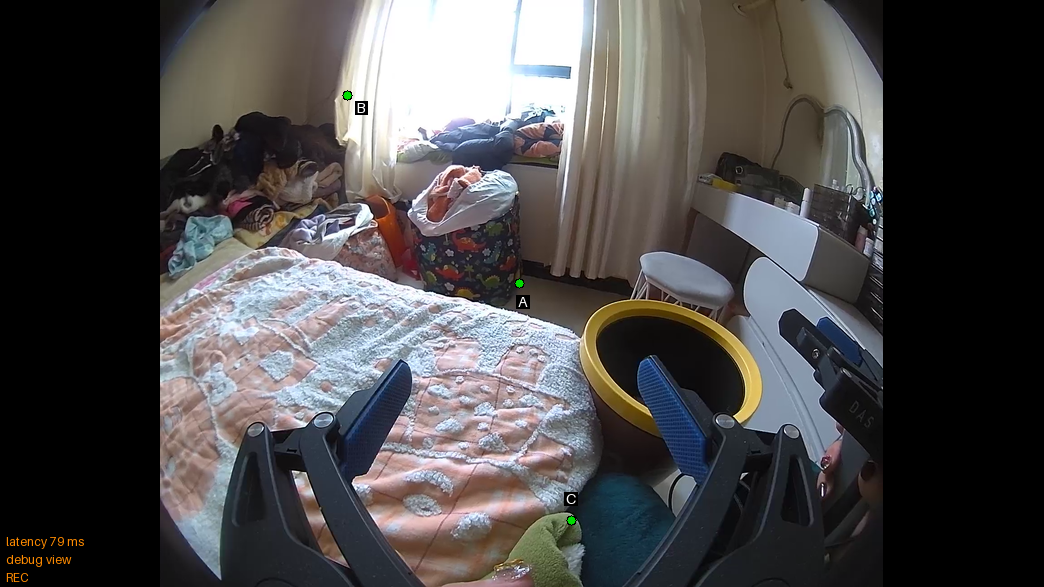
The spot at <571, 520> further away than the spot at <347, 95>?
Nope.
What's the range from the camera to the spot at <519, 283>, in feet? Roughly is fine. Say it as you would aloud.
Five feet.
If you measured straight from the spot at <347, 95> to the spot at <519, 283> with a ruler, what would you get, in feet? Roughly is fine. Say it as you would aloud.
Six feet.
